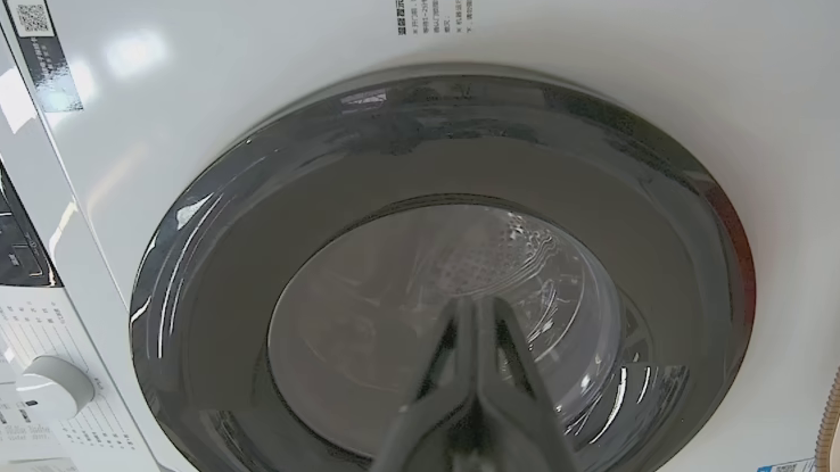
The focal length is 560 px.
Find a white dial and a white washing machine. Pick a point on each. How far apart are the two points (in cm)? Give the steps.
White dial: pixel (54, 388), depth ≈ 47.6 cm
White washing machine: pixel (640, 124), depth ≈ 36.3 cm
Offset across the image ≈ 50.9 cm
Depth offset = 47.6 − 36.3 = 11.3 cm
Distance = √(offset across the image² + depth offset²) = √(50.9² + 11.3²) = 52.1 cm
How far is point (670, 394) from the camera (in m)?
0.50
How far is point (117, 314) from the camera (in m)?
0.46
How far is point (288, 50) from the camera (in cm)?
35.7
